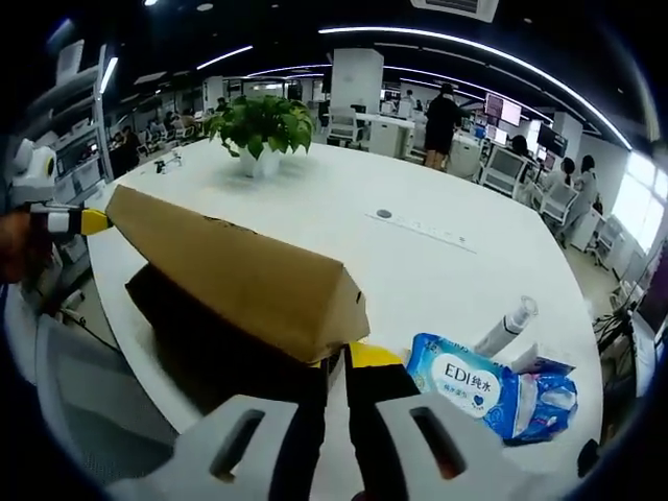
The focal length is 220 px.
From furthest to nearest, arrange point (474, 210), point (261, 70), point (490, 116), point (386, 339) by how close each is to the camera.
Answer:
point (261, 70) > point (490, 116) > point (474, 210) > point (386, 339)

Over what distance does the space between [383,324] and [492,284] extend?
0.858 ft

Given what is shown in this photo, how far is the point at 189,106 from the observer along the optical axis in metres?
4.262

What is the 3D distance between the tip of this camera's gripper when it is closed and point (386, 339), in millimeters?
177

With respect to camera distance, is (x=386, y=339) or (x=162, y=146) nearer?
(x=386, y=339)

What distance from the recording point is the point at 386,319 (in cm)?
30.4

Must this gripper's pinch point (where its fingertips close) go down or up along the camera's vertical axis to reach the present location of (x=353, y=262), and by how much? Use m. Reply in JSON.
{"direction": "up", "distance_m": 0.027}

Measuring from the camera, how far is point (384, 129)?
2.728 meters

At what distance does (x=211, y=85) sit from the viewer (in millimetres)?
4311

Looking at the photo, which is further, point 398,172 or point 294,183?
point 398,172

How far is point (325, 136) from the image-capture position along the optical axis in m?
3.552

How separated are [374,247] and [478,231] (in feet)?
1.102

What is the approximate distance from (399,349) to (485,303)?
20.2 cm

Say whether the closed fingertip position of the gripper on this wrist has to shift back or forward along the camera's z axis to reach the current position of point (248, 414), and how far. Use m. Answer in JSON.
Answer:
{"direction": "back", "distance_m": 0.077}

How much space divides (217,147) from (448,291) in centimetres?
140.8

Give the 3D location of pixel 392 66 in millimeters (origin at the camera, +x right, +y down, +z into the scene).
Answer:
(1555, -4843, 4261)

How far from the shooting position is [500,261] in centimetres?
42.2

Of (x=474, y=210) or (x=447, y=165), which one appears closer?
(x=474, y=210)

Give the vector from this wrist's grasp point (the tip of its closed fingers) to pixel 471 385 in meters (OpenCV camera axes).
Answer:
(0.147, 0.106, 0.052)

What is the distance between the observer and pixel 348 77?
4315 mm

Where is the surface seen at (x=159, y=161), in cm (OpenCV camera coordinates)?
(-109.7, -53.4, 96.7)

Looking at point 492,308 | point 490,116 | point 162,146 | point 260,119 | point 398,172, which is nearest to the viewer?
point 492,308

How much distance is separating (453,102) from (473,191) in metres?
2.057

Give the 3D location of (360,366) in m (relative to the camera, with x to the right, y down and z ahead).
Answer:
(0.011, 0.053, 0.086)

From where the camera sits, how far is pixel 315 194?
1.994ft

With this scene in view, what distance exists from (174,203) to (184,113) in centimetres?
639.0

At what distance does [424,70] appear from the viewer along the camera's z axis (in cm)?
402.4
